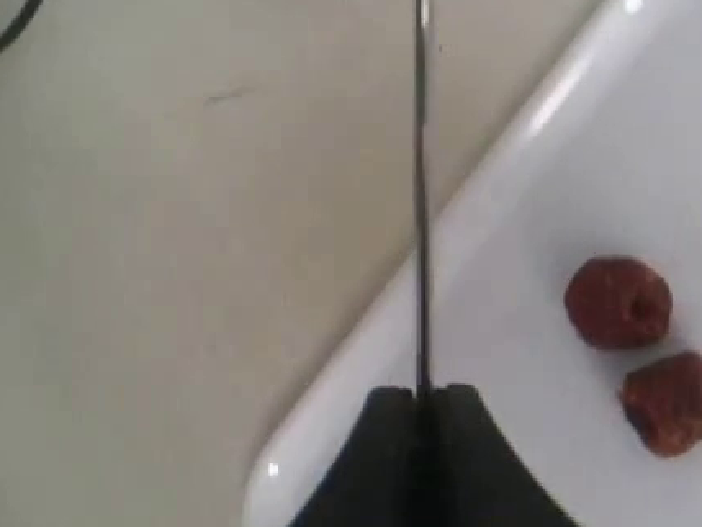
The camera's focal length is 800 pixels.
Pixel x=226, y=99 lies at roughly 45 centimetres from the camera.
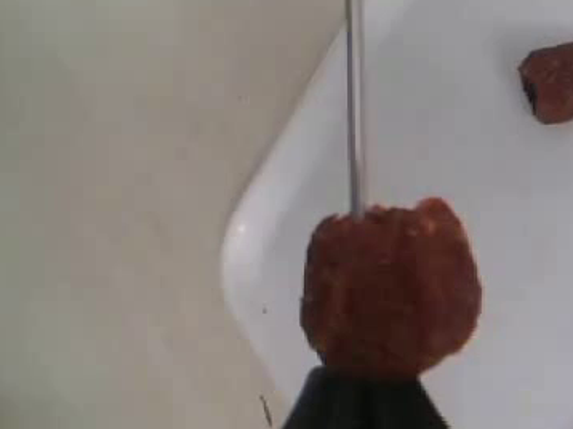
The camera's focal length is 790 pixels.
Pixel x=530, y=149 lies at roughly 24 centimetres from the camera.
